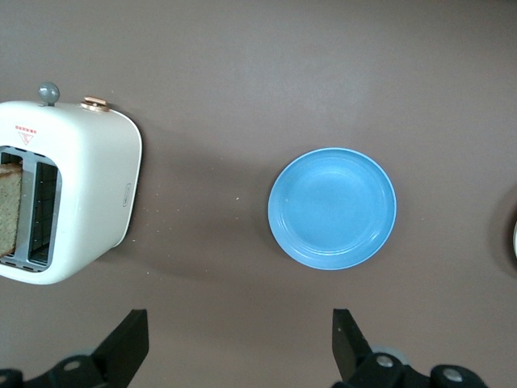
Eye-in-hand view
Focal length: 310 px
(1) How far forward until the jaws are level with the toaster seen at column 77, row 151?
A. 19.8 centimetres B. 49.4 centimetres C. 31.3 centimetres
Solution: A
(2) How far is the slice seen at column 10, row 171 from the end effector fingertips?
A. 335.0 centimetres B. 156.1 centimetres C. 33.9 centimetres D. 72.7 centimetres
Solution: C
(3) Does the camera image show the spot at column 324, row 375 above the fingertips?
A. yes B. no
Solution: B
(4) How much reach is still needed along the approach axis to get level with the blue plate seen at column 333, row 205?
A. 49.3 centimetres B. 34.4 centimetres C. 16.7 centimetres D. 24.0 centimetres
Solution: B
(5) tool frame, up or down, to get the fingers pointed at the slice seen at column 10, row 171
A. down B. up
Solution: B
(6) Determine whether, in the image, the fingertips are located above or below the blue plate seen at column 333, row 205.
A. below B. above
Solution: A
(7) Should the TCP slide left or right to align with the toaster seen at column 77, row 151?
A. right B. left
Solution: B
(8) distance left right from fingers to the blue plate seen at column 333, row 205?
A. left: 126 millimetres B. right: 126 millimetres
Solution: B
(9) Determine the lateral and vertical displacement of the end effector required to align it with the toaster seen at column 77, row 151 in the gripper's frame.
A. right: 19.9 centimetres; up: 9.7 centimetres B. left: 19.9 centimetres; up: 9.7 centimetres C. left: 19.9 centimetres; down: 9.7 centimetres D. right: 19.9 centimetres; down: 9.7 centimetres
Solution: B
